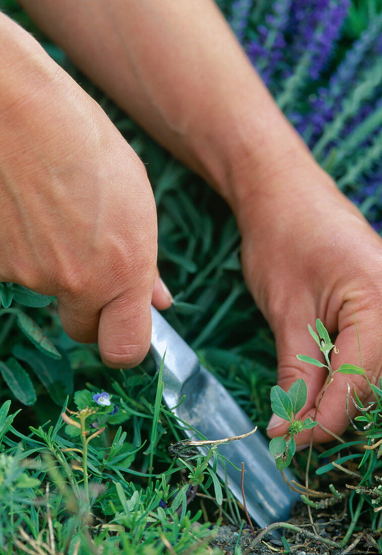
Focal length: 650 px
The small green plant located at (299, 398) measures 52 millimeters across.
